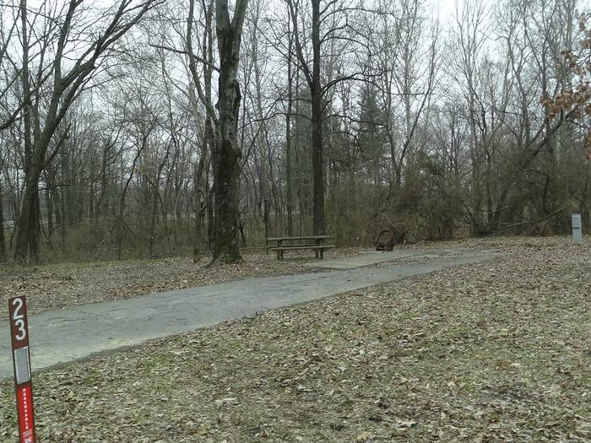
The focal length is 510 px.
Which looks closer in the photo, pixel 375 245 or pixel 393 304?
pixel 393 304

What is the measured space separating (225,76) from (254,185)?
897 inches

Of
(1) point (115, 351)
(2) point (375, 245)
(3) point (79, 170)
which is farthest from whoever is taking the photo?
(3) point (79, 170)

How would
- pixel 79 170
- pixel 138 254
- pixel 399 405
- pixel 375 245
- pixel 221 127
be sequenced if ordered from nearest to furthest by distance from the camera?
pixel 399 405 < pixel 221 127 < pixel 375 245 < pixel 138 254 < pixel 79 170

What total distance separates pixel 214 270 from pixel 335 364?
781cm

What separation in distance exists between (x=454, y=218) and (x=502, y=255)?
7342 mm

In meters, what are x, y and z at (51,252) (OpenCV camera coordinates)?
(-10.81, 1.39, 22.48)

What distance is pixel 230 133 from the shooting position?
42.3 feet

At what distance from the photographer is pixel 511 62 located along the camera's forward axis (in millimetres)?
26844

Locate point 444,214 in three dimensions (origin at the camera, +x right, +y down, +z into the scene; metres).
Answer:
(6.29, -0.29, 21.39)

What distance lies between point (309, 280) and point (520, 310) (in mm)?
4638

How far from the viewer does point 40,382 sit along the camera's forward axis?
4.84m

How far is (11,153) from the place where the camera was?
3139 cm

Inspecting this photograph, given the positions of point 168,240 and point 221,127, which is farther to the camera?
point 168,240

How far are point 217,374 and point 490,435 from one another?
2639 millimetres

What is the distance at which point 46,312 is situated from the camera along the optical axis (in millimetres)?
8406

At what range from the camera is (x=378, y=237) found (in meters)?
18.7

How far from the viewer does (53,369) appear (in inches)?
207

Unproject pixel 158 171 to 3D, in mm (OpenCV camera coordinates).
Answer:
(-8780, -3188, 32438)

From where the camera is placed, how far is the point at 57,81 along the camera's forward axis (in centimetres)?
1806

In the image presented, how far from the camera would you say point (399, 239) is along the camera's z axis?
20219mm

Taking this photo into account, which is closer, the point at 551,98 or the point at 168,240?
the point at 551,98

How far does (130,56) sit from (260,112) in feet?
37.8
